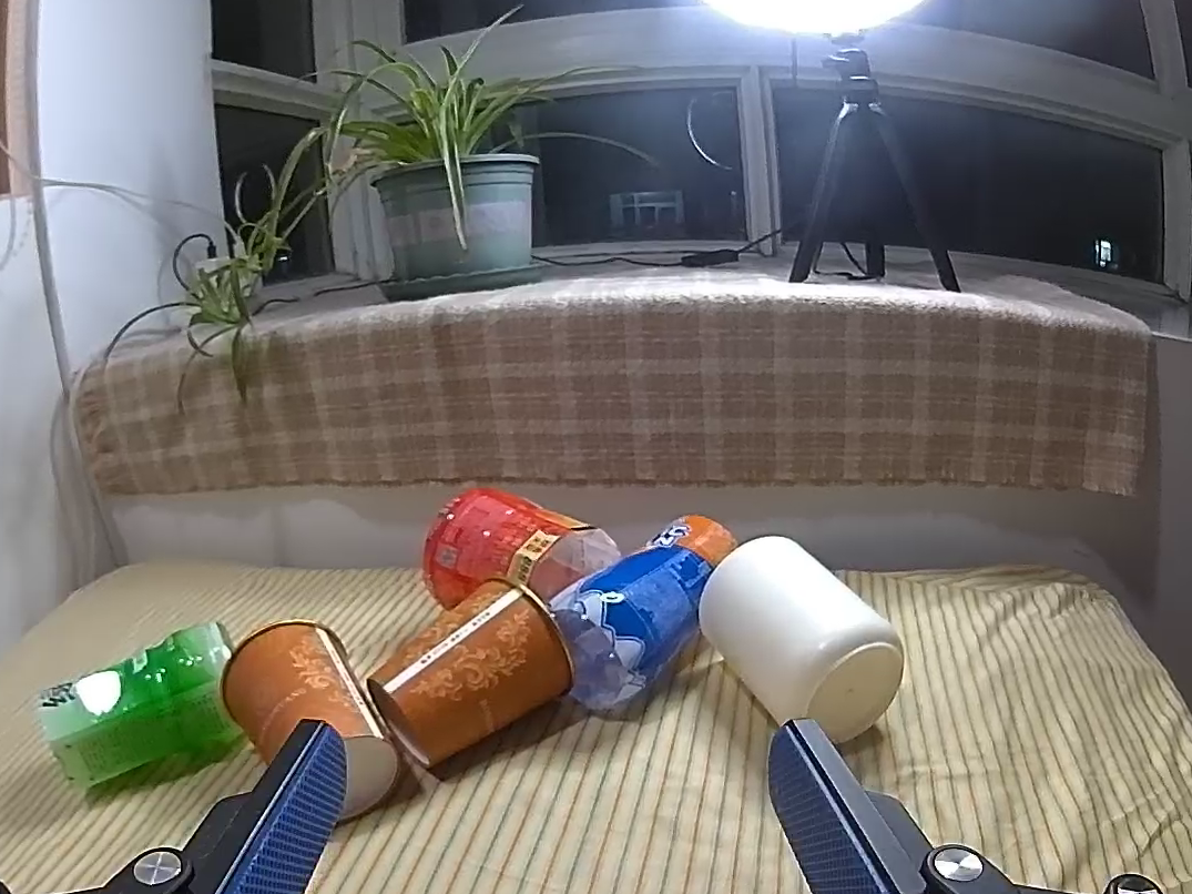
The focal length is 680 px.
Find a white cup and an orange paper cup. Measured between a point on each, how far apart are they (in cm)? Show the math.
White cup: at (814, 652), depth: about 27.9 cm
Orange paper cup: at (488, 662), depth: about 31.0 cm
Offset across the image: about 14.3 cm
Depth offset = 31.0 - 27.9 = 3.1 cm
Straight-line distance = sqrt(offset across the image^2 + depth offset^2) = sqrt(14.3^2 + 3.1^2) = 14.6 cm
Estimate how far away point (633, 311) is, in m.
0.422
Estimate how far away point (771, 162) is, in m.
0.971
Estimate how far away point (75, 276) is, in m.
0.528
